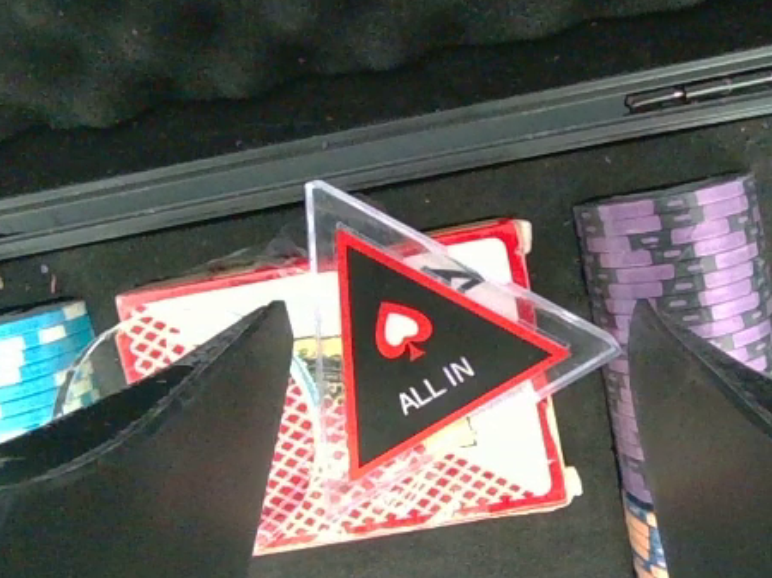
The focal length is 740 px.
- what sideways move puts the gripper in line with the red card deck located at (417, 491)?
- Left by 9 millimetres
